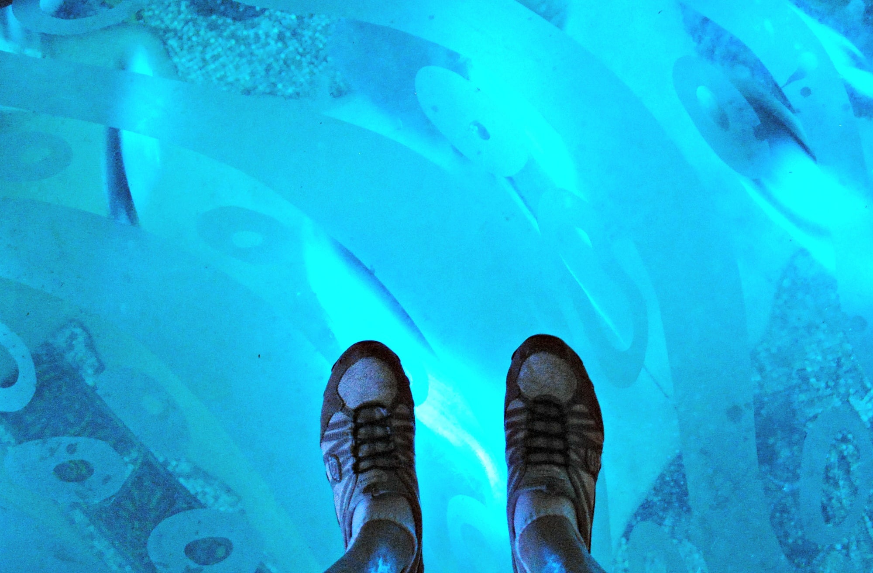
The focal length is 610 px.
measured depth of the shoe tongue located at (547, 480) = 65 centimetres
